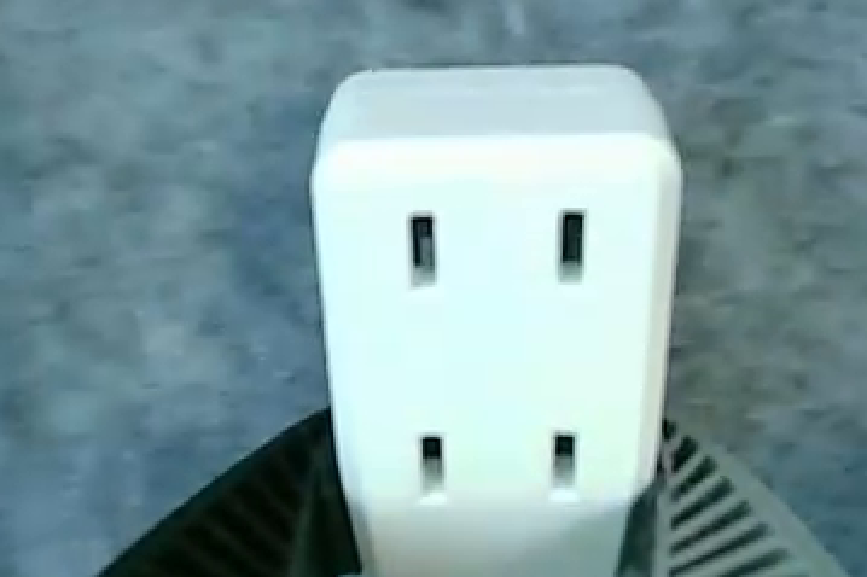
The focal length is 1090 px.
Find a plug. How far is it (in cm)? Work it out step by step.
Location: (493, 206)
Endpoints: (325, 339), (668, 331)
Apparent size = sqrt((668 - 325)**2 + (339 - 331)**2) = 343 px
True size ~ 3.4 cm
Depth = focal length * true size / apparent size = 1090 * 3.4 / 343 = 10.8 cm
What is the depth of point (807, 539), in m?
0.102
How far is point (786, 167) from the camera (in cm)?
12.6
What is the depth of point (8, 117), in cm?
13.4
